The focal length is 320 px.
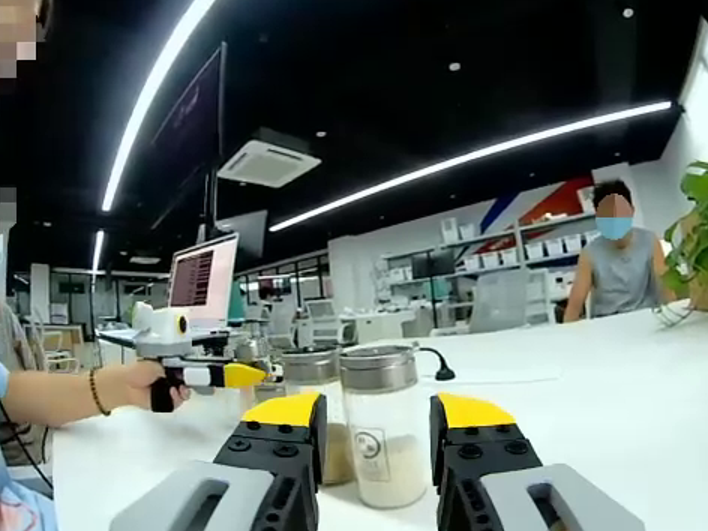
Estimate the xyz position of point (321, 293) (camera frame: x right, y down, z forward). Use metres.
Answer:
(-0.552, 0.472, 5.368)

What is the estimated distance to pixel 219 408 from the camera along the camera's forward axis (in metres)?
0.46

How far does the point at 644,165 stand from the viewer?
10.686 feet

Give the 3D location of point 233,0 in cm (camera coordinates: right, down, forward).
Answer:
(-83.9, -168.7, 139.7)

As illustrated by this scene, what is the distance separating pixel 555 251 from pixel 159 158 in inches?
200.34

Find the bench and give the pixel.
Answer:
(684, 420)

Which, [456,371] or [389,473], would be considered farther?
[456,371]

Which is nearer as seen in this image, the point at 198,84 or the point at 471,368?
the point at 471,368

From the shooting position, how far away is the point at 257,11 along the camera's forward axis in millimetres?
1530

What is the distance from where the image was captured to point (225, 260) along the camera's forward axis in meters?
0.78

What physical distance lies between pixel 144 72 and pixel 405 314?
391.4cm

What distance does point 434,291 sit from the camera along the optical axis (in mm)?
4098

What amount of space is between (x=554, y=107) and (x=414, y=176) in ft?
6.72

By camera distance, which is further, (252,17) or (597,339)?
(252,17)

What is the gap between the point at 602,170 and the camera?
3811 millimetres

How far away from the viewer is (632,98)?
2.24m

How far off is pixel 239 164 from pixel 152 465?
131.71 inches

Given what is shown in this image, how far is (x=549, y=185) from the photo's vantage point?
445.5 centimetres
